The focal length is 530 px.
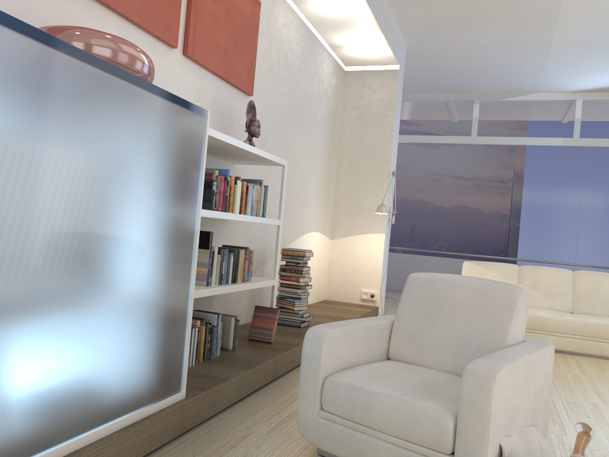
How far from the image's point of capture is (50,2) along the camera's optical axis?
246cm

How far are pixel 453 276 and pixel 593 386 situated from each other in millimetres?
2276

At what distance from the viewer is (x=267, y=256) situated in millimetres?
5040

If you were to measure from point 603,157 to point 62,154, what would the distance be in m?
8.48

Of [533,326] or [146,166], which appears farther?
[533,326]

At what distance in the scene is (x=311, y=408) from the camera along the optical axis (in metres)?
2.43

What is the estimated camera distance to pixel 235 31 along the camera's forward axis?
13.3 ft

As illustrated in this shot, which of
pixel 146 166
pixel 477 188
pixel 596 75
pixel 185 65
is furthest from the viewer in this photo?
pixel 477 188

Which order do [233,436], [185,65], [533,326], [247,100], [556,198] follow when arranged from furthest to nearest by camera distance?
[556,198], [533,326], [247,100], [185,65], [233,436]

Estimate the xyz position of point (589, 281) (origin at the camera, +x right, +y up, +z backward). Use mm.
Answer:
(3209, -599, -5935)

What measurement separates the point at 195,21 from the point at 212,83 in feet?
1.51

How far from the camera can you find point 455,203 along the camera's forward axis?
574 inches

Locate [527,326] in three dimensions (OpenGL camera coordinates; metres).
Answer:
(2.34, -1.03, -5.55)

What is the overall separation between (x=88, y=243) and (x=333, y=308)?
14.8 ft

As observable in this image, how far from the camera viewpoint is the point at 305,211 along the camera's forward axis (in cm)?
592

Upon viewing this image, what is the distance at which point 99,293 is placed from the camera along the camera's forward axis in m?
1.94

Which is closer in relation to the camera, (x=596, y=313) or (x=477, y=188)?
(x=596, y=313)

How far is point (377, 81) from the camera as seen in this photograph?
6784 mm

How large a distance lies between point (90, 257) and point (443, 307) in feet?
5.61

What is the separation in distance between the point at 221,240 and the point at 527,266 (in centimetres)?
389

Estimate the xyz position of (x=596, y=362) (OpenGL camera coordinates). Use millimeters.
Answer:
(2837, -1302, -5119)

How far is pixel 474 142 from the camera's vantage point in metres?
8.82

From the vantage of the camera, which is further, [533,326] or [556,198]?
[556,198]
